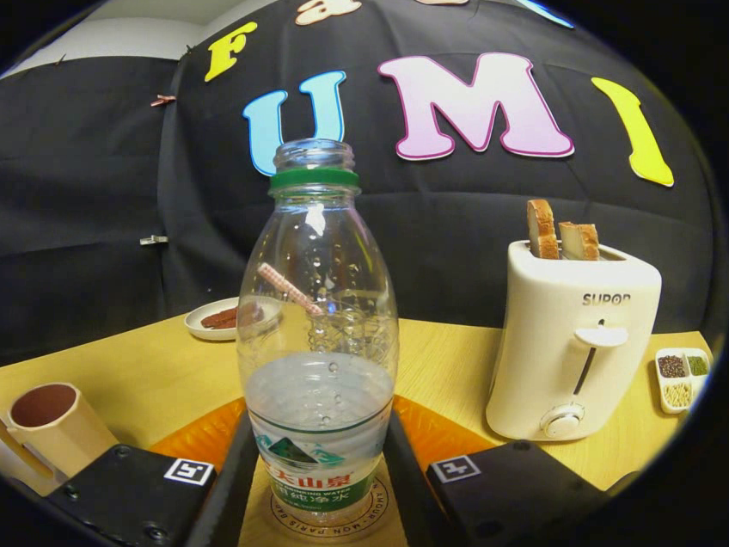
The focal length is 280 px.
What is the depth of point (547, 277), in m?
0.13
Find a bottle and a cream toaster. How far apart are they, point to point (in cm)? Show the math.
Bottle: at (316, 296), depth ≈ 8.9 cm
Cream toaster: at (538, 386), depth ≈ 13.5 cm
Gap in the image plane ≈ 16.5 cm
Depth gap = 13.5 - 8.9 = 4.6 cm
Distance = √(gap in the image plane² + depth gap²) = √(16.5² + 4.6²) = 17.1 cm
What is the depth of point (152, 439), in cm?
20.6
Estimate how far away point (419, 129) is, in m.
0.42
